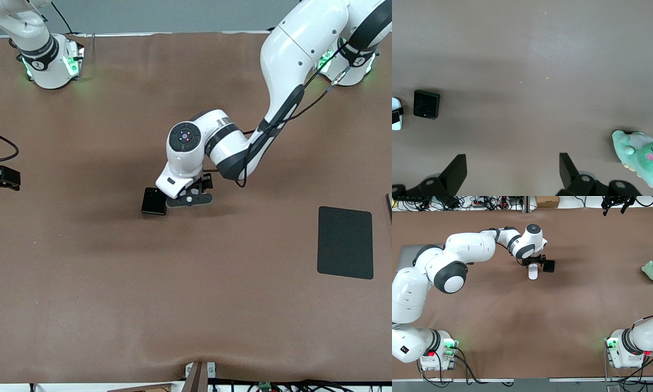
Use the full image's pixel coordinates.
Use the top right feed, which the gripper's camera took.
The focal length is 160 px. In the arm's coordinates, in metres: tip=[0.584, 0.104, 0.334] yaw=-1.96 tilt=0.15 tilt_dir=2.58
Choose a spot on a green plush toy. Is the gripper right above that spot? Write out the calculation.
Green plush toy: pixel (637, 156)
Where the gripper would land: (521, 90)
Gap right in the picture ≈ 0.315 m
Gap up in the picture ≈ -0.164 m
Picture right, in the arm's axes = (cos(yaw), sin(yaw)) = (cos(-1.96), sin(-1.96)) = (-0.379, -0.925)
Picture up, in the arm's axes = (-sin(yaw), cos(yaw)) = (0.925, -0.379)
Move = gap right × picture right + gap up × picture up = 0.315 × (-0.379, -0.925) + (-0.164) × (0.925, -0.379) = (-0.271, -0.229) m
Target = tip + move = (0.584, 0.104) + (-0.271, -0.229) = (0.313, -0.125) m
Length of the move = √((-0.271)² + (-0.229)²) = 0.355 m
Lined up (within 0.02 m)? 0.355 ≥ 0.02, so no
